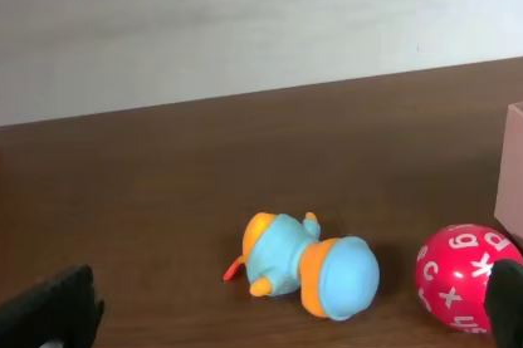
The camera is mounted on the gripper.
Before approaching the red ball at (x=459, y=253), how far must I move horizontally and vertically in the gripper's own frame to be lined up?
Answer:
right 3.7 in and down 3.6 in
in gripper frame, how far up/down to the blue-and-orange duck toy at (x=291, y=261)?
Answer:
down 5.0 in
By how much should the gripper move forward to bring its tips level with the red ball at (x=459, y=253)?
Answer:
around 4.5 in
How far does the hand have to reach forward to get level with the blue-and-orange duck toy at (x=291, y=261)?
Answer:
around 5.7 in
